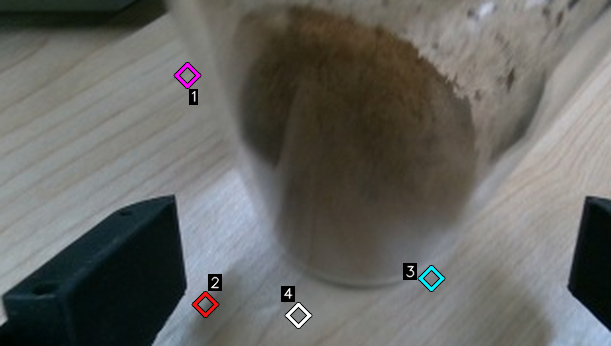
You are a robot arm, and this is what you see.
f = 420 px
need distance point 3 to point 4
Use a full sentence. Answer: distance from point 3 to point 4 is roughly 0.03 meters
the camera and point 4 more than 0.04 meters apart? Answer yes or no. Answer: Yes
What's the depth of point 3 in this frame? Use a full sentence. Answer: The depth of point 3 is 0.09 meters.
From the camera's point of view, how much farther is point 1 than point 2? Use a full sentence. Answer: From the viewpoint, point 1 is farther than point 2 by approximately 0.03 meters.
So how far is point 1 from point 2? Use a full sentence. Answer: As the crow flies, point 1 to point 2 is 0.06 meters.
